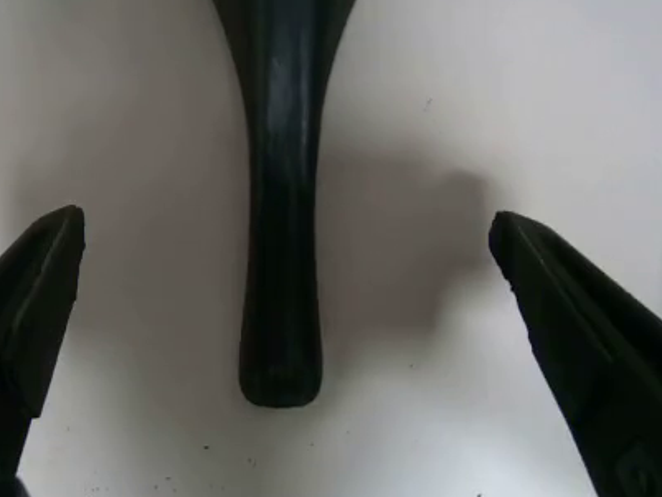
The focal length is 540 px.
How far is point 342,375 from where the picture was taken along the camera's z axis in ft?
0.558

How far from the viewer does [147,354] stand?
0.526 ft

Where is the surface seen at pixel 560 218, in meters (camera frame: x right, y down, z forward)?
(0.067, -0.009, 0.171)

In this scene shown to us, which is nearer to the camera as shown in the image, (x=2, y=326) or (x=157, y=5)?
(x=2, y=326)

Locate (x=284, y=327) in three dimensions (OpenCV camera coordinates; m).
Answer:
(-0.013, 0.022, 0.150)

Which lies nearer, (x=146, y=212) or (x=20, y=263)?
(x=20, y=263)

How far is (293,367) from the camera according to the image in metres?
0.151

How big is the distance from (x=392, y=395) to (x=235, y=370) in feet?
0.163

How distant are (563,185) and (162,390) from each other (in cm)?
13.5

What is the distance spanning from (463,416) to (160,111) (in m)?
0.132

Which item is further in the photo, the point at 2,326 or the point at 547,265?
the point at 547,265

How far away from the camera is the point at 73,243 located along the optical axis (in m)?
0.115

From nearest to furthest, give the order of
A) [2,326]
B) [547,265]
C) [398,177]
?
1. [2,326]
2. [547,265]
3. [398,177]

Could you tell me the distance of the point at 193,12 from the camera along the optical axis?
0.150 m

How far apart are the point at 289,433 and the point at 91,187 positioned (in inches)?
3.83

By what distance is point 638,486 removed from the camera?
9.3 cm

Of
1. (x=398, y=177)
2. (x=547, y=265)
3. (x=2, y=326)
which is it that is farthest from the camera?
(x=398, y=177)

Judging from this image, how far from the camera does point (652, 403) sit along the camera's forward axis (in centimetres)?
8.8

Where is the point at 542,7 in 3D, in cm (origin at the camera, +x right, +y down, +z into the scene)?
(6.0, -6.9, 16.3)

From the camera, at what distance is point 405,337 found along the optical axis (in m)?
0.171

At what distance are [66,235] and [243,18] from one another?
72mm

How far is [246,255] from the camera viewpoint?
0.158 metres
